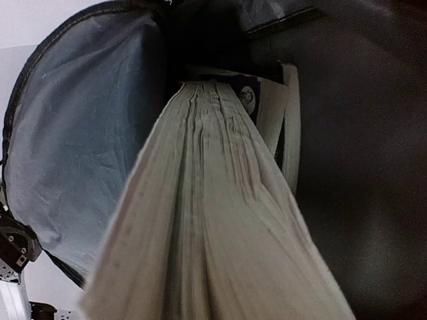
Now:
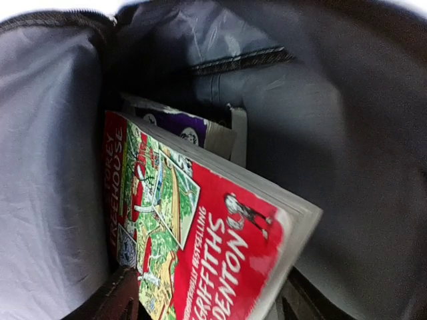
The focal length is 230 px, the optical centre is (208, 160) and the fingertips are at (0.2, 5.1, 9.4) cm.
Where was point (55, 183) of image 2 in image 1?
[135, 133]
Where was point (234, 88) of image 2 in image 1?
[283, 46]
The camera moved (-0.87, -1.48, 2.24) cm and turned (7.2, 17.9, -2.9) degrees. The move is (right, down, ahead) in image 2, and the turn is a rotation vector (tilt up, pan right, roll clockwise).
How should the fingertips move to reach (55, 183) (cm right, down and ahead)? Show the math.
Match in image 1: (135, 133)
Lens distortion: too large to triangulate
Estimated depth ≈ 10.9 cm
Right of the camera ≈ -8.6 cm
Down from the camera ≈ 1.3 cm
From the fingertips = (right, down, depth) - fingertips = (-8.6, 1.3, 10.9) - (0.2, 5.1, 9.4) = (-8.8, -3.8, 1.5) cm
Between the fingers? no
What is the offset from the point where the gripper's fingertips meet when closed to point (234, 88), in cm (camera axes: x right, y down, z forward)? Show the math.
Match in image 1: (283, 46)
Lens distortion: too large to triangulate
Estimated depth ≈ 16.2 cm
Right of the camera ≈ 1.9 cm
Down from the camera ≈ -5.3 cm
From the fingertips = (right, down, depth) - fingertips = (1.9, -5.3, 16.2) - (0.2, 5.1, 9.4) = (1.7, -10.4, 6.8) cm
Between the fingers? no
